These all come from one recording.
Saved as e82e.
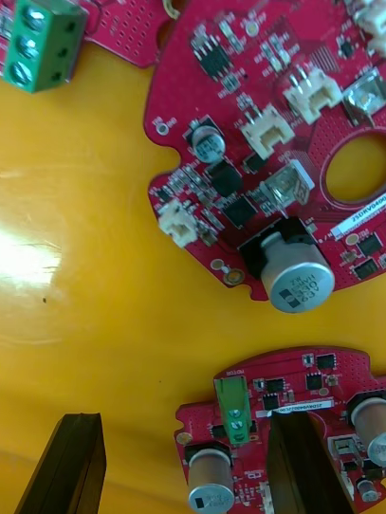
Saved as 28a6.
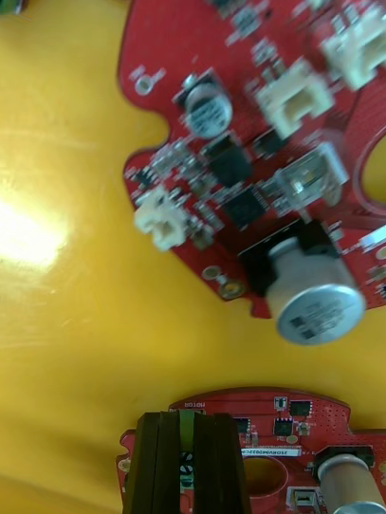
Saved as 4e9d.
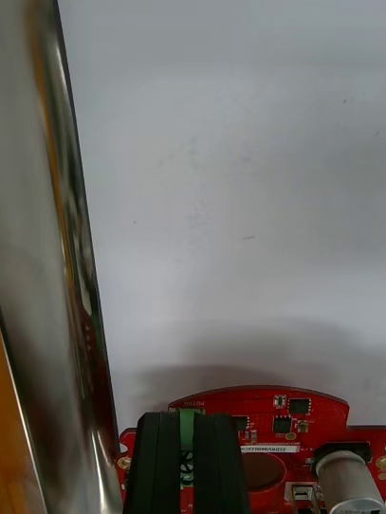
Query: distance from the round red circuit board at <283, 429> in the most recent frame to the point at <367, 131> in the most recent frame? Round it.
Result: ~9 centimetres
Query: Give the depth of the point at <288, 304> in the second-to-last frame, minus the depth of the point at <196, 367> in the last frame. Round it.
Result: -6 centimetres
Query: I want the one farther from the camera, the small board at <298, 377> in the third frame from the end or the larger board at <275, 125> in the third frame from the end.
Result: the small board
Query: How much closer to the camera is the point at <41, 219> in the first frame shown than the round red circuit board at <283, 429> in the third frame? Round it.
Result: 2 centimetres
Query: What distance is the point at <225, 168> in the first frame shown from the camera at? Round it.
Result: ~8 centimetres
